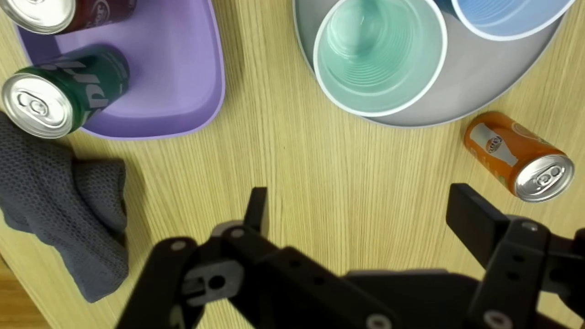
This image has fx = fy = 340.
> width check, the orange Fanta can near <516, 155> vs 3 cm: is it wider
Reply YES or NO.
YES
> What's the distance from my viewpoint to the purple tray (centimeters)?
36.5 cm
> distance camera the green cup
Give it in centimeters.
31.6 cm
